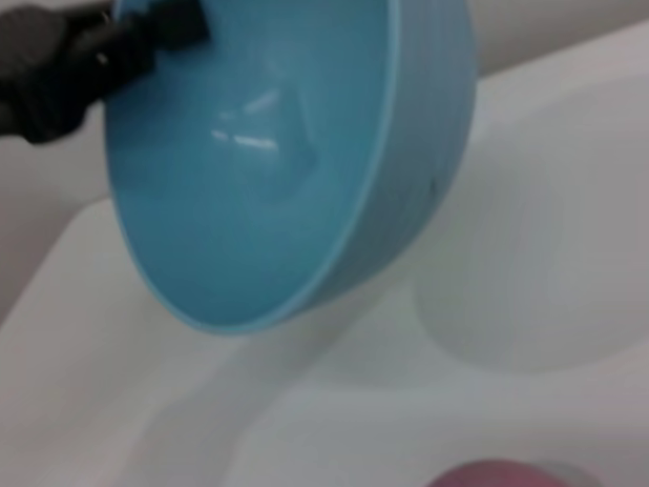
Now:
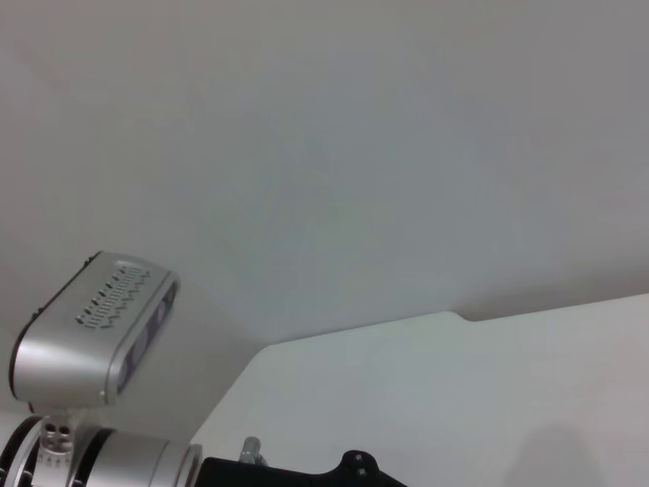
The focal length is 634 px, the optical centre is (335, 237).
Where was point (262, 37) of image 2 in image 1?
out of view
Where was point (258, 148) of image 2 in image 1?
out of view
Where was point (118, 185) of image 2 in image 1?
out of view
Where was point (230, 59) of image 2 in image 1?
out of view
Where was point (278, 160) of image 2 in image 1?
out of view
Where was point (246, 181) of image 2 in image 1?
out of view
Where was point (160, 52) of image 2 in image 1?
out of view
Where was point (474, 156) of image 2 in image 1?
out of view
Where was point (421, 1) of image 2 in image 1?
out of view
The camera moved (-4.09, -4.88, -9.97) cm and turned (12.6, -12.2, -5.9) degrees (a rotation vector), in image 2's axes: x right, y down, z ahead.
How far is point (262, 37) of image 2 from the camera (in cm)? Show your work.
Match in image 1: out of view, so can't triangulate
Estimated depth ~ 52.4 cm
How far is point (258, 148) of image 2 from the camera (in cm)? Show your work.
Match in image 1: out of view, so can't triangulate
Estimated depth ~ 62.2 cm
